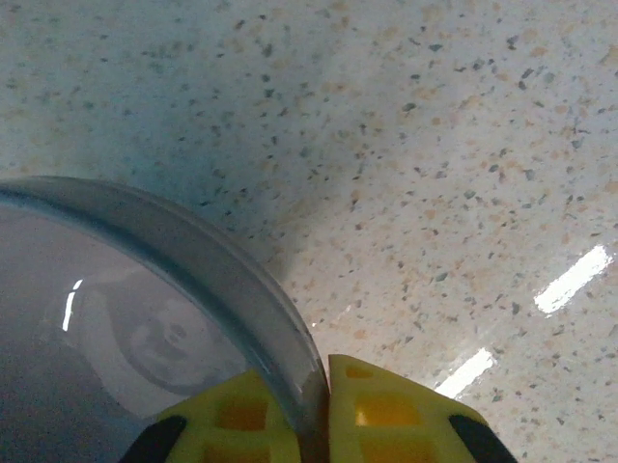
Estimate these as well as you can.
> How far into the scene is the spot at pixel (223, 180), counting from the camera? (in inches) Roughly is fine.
5
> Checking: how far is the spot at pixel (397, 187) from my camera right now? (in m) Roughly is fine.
0.12
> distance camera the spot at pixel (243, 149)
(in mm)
127
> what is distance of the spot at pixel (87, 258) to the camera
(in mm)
107
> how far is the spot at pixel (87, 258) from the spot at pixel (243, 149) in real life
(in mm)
58
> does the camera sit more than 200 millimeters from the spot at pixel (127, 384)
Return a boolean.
False
